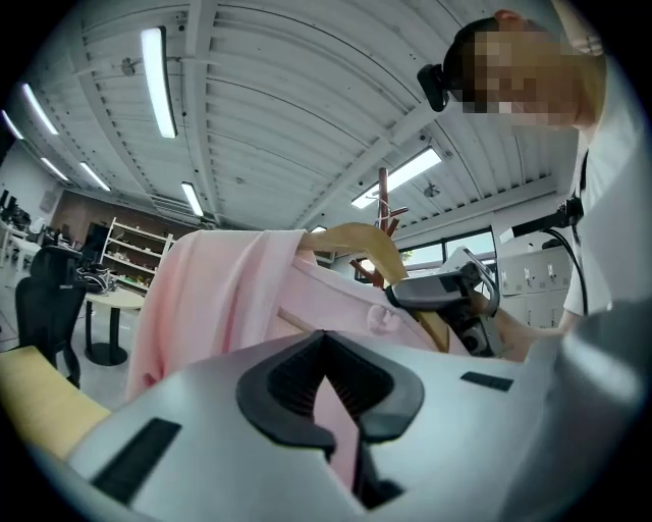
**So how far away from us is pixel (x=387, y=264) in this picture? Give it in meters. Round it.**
Roughly 0.17 m

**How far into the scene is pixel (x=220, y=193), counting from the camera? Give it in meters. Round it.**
Roughly 2.58 m

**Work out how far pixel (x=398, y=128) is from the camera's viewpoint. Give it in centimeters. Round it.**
Roughly 111 cm

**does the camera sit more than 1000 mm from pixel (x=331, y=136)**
Yes

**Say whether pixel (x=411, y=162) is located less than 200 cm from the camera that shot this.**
Yes

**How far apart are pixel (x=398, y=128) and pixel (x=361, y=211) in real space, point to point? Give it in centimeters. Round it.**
Roughly 174 cm

